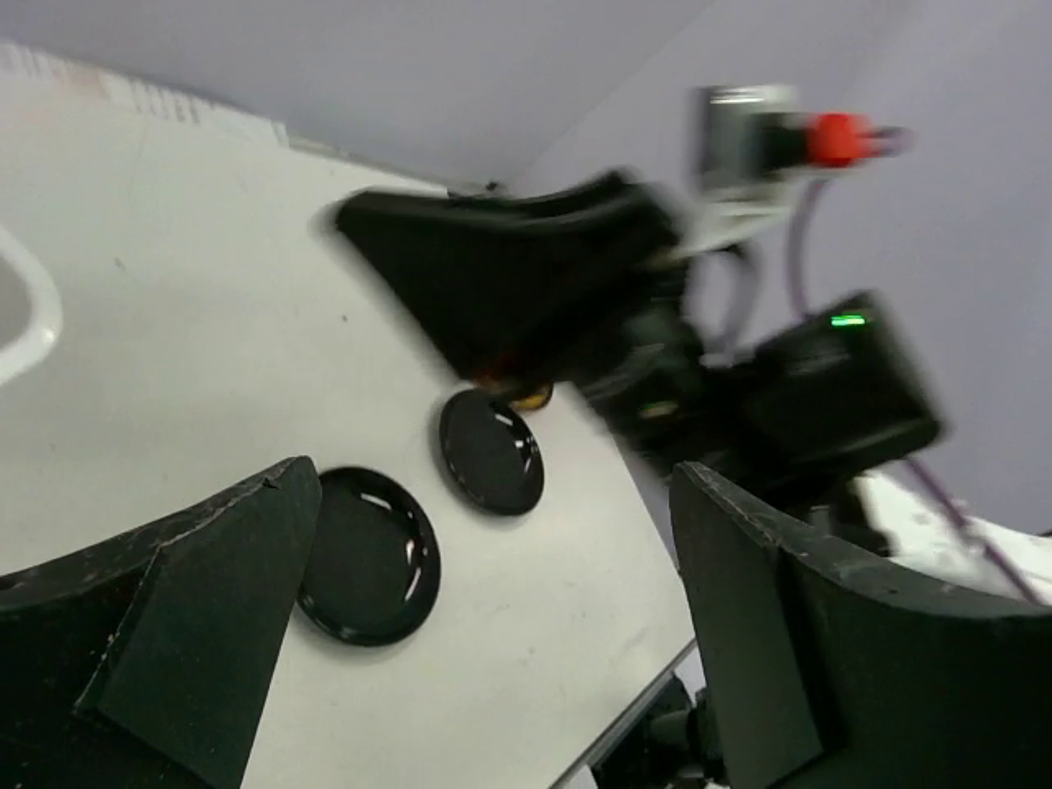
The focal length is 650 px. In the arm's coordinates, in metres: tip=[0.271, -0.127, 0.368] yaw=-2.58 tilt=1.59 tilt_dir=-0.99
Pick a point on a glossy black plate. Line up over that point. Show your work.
Glossy black plate: at (373, 567)
Spot straight below the gripper: (39, 742)
Offset right in the image ≈ 0.179 m
Offset up in the image ≈ 0.162 m
Image right, in the arm's axes = (cos(yaw), sin(yaw)) = (cos(-2.58), sin(-2.58)) = (-0.846, -0.533)
Image up, in the arm's axes = (-sin(yaw), cos(yaw)) = (0.533, -0.846)
Move = offset right * image right + offset up * image up = 0.179 * (-0.846, -0.533) + 0.162 * (0.533, -0.846) = (-0.065, -0.232) m
Goal = tip + move = (0.271, -0.127) + (-0.065, -0.232) = (0.206, -0.359) m
Distance to move = sqrt((-0.065)^2 + (-0.232)^2) = 0.241 m
Already lined up (within 0.02 m)? 0.241 >= 0.02, so no
